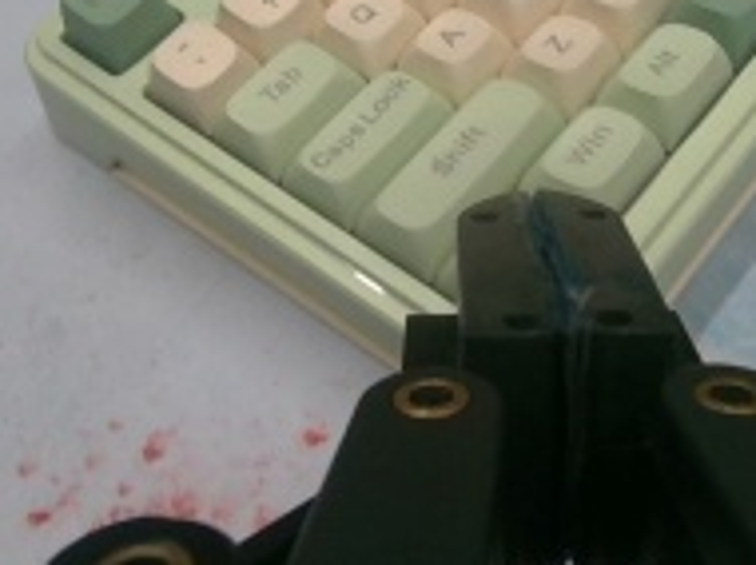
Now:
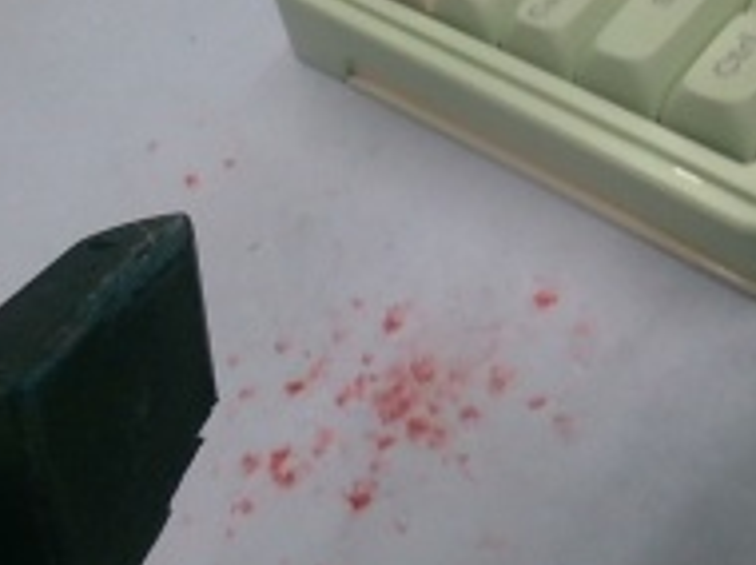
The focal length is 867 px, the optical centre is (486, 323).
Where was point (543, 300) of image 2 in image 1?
[312, 438]
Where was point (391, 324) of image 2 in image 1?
[152, 452]
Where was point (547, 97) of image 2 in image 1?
[326, 245]
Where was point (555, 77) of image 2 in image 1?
[335, 227]
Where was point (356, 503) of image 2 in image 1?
out of view
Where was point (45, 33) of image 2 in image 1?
out of view
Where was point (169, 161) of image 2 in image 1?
out of view
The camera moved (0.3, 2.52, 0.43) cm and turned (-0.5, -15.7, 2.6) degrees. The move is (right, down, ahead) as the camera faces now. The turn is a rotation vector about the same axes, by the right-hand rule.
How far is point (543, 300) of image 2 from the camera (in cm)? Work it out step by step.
In image 1: (312, 438)
Lens distortion: small
With the camera's turn undone = (312, 438) rotated by (0.5, 15.7, -2.6) degrees = (557, 431)
Disparity in y = 431 - 300 = 131 px
Pixels from centre = 431 - 323 = 108 px
Depth = (focal length · move down - pixels from centre · move ahead) / disparity = (867 · 2.52 - 108 · 0.43) / 131 = (2184.84 - 46.44) / 131 = 2138.4 / 131 = 16.3 cm
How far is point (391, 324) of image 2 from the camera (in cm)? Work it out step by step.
In image 1: (152, 452)
Lens distortion: small
With the camera's turn undone = (152, 452) rotated by (0.5, 15.7, -2.6) degrees = (410, 445)
Disparity in y = 445 - 324 = 121 px
Pixels from centre = 445 - 323 = 122 px
Depth = (focal length · move down - pixels from centre · move ahead) / disparity = (867 · 2.52 - 122 · 0.43) / 121 = (2184.84 - 52.46) / 121 = 2132.38 / 121 = 17.6 cm
